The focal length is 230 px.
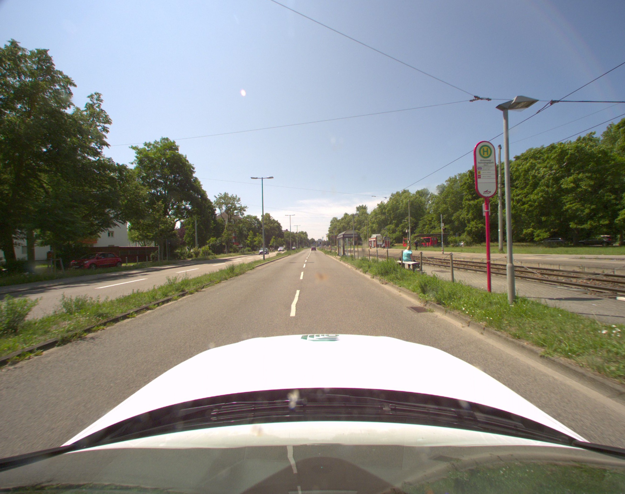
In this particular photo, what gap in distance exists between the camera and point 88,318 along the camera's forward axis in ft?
15.2

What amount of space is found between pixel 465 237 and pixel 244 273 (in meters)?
43.1

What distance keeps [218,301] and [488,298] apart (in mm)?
6609

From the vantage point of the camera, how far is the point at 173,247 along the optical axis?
36.1 meters

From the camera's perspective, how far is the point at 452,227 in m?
73.8

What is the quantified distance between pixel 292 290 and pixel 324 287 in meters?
1.22

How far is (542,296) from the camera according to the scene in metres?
5.32

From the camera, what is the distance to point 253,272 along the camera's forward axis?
13.8 meters

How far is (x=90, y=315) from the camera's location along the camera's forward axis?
180 inches

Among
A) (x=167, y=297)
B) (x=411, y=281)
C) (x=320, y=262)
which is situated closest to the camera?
(x=167, y=297)

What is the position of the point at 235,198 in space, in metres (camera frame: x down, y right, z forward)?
(-11.65, -20.28, 58.68)

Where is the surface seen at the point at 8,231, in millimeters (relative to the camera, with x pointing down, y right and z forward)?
(-902, -20066, 15224)

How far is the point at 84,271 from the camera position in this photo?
1590 cm

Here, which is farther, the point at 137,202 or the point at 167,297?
the point at 137,202

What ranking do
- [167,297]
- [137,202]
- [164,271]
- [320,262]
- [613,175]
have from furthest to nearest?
[613,175]
[137,202]
[320,262]
[164,271]
[167,297]

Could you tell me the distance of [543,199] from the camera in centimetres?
2930

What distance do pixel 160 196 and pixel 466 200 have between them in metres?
49.8

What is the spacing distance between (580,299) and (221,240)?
174 feet

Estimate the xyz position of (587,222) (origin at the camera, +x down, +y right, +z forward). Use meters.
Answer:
(-2.67, 31.46, 27.19)

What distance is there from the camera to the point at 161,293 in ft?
22.8

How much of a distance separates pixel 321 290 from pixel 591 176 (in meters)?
41.5

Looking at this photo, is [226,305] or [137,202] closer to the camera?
[226,305]

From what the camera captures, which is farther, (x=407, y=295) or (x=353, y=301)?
(x=407, y=295)
